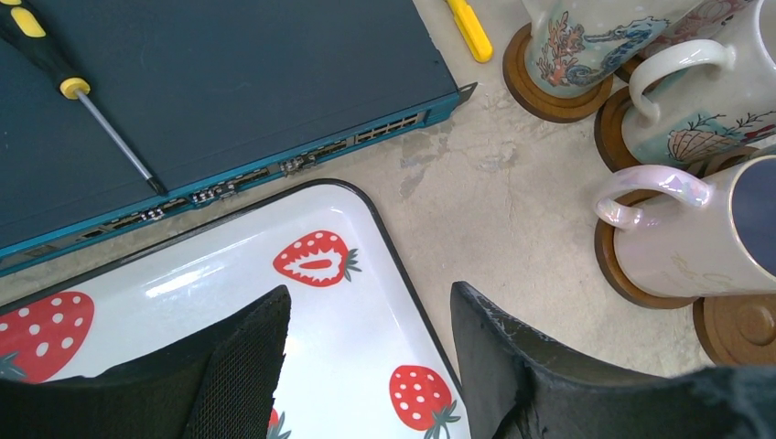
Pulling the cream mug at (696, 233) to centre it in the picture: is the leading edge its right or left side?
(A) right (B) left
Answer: B
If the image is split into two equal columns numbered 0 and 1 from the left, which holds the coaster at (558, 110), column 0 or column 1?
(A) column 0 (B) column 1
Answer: B
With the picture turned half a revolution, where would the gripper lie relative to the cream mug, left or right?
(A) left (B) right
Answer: B
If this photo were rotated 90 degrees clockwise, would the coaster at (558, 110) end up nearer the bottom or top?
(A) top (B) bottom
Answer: B
